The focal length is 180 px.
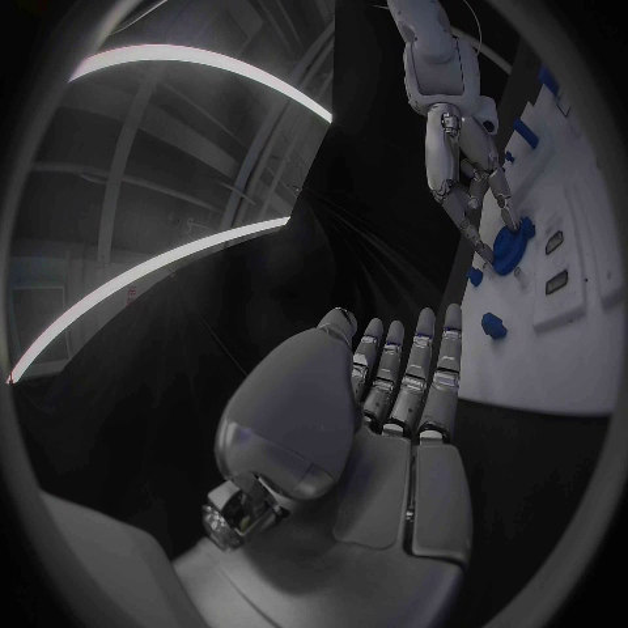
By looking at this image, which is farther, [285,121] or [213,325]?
[285,121]

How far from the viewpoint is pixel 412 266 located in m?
1.144

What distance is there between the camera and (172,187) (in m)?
1.359

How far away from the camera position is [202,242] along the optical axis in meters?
1.322

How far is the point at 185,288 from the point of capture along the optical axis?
702mm

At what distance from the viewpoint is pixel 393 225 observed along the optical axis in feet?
3.868

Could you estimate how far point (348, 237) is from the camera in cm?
126.2

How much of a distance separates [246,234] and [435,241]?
184.0 centimetres

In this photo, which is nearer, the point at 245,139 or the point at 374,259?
the point at 374,259

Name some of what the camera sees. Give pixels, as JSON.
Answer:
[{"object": "board", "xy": [565, 342]}, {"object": "disc", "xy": [510, 244]}]

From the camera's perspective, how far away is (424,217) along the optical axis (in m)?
1.085

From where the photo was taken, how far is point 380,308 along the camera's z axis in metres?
1.132

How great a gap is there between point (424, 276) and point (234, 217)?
249.1cm

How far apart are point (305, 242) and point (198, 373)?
3.425ft

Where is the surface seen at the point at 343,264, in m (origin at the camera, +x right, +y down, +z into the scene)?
(0.183, -0.279, 1.227)

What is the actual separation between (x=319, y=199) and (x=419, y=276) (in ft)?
2.983

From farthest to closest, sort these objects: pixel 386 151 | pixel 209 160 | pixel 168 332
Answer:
pixel 209 160
pixel 386 151
pixel 168 332

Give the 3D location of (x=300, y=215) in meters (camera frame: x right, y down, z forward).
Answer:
(-0.141, -0.662, 1.400)
